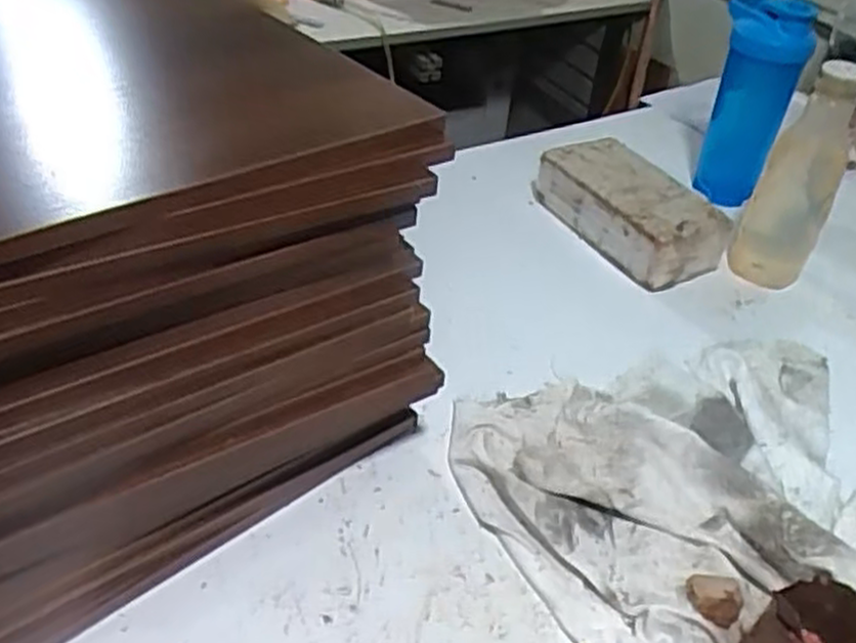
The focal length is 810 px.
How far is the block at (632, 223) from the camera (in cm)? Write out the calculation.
Endpoints: (549, 150), (712, 271)
True size ≈ 22.4 cm
Size in the image = √((712 - 549)² + (271 - 150)²) = 203 px
Distance from the camera = focal length × true size / size in the image = 810 × 22.4 / 203 = 89.4 cm
